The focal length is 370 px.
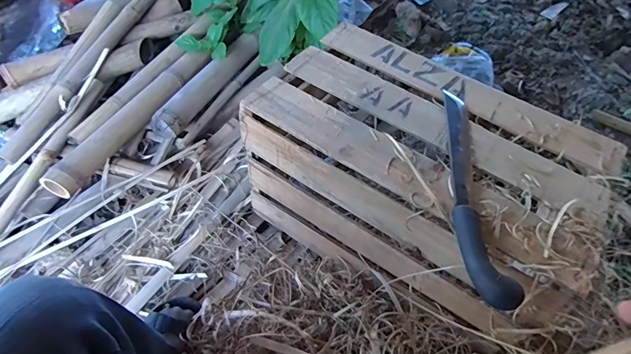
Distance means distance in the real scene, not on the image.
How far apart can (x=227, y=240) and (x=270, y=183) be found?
8.11 inches

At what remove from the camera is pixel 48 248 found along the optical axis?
2.641ft

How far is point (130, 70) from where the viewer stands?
112.6cm

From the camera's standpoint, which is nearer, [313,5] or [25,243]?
[25,243]

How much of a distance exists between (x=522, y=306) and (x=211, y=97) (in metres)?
0.916

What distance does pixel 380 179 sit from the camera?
57.7 cm

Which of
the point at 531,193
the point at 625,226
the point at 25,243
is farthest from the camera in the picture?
the point at 625,226

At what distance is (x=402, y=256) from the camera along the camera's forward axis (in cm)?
65.5

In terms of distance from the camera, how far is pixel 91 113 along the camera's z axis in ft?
3.304

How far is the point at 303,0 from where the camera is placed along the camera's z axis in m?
1.033

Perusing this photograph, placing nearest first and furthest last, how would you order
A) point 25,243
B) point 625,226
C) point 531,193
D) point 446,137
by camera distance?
point 531,193
point 446,137
point 25,243
point 625,226

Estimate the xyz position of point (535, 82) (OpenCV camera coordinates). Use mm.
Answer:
(789, -340, 1336)

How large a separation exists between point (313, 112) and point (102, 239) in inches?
23.15

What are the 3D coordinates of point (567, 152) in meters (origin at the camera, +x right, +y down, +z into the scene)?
(0.431, -0.042, 0.636)

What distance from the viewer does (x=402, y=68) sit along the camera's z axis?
743mm

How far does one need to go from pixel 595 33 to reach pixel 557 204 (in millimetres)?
1364

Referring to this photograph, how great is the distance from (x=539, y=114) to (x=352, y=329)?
0.527 metres

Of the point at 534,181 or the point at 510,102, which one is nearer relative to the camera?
the point at 534,181

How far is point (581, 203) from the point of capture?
22.03 inches

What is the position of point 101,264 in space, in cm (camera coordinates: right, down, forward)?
(-47.8, 19.5, 83.3)

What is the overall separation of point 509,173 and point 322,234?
0.401 meters

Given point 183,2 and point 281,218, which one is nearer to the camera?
point 281,218

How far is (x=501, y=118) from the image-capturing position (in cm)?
67.7
